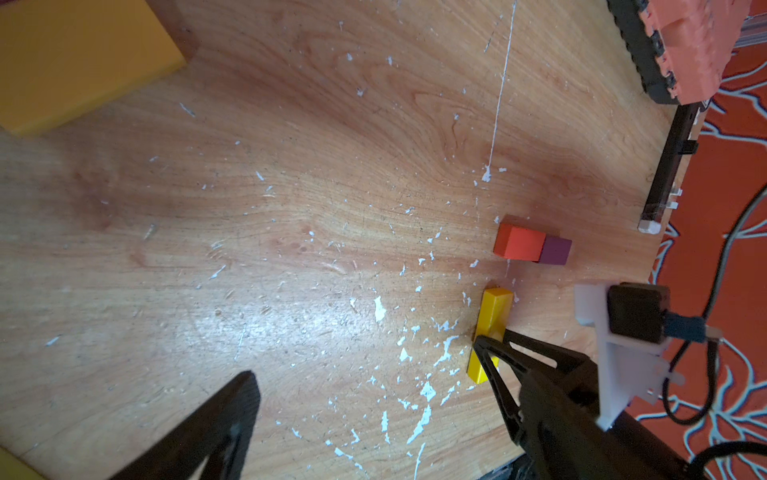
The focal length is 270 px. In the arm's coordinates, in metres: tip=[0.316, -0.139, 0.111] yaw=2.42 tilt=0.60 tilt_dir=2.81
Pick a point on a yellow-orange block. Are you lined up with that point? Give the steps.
Yellow-orange block: pixel (82, 55)
Going straight down, the gripper lands at: (310, 285)
Gap right in the image: about -0.076 m
Gap up in the image: about 0.106 m
Image right, in the arm's axes = (cos(yaw), sin(yaw)) = (cos(2.42), sin(2.42)) = (-0.751, 0.661)
Image up, in the arm's axes = (-sin(yaw), cos(yaw)) = (-0.661, -0.751)
Move = gap right * image right + gap up * image up = -0.076 * (-0.751, 0.661) + 0.106 * (-0.661, -0.751) = (-0.013, -0.130) m
Target = tip + move = (0.316, -0.139) + (-0.013, -0.130) = (0.303, -0.269) m
Length of the move = sqrt((-0.013)^2 + (-0.130)^2) = 0.131 m
Lined up (within 0.02 m)? 0.131 >= 0.02, so no
